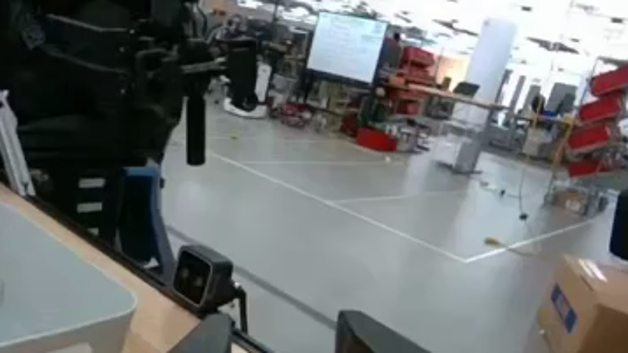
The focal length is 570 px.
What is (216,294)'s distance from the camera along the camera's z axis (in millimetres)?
488

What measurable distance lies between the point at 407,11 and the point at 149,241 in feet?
12.301

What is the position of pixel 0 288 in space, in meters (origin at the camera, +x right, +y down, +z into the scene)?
(-0.250, 0.089, 0.418)

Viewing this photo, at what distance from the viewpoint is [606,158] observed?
12.504ft

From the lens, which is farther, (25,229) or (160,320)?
(160,320)

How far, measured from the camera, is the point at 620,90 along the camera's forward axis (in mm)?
3765

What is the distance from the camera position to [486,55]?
4170 mm

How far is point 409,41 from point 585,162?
143.9 cm

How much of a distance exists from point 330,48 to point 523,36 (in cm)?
126.8

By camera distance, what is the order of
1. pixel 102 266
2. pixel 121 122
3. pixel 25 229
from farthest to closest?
pixel 121 122 → pixel 102 266 → pixel 25 229

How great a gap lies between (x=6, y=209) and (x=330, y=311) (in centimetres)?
182.7

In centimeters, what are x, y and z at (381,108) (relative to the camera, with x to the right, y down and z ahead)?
(49.1, -51.0, 454.4)

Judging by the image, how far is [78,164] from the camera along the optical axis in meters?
0.811

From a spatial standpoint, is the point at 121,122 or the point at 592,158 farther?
the point at 592,158

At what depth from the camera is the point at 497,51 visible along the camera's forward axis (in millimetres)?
4148

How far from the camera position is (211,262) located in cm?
48.5

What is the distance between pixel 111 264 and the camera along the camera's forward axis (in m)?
0.550

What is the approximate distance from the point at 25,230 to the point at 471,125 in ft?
13.565

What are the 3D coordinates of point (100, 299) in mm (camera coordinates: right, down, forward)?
(-138, 79, 347)

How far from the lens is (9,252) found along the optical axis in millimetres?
411

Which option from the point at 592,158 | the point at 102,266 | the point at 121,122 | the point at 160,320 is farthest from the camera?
the point at 592,158

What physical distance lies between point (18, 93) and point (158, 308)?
504mm
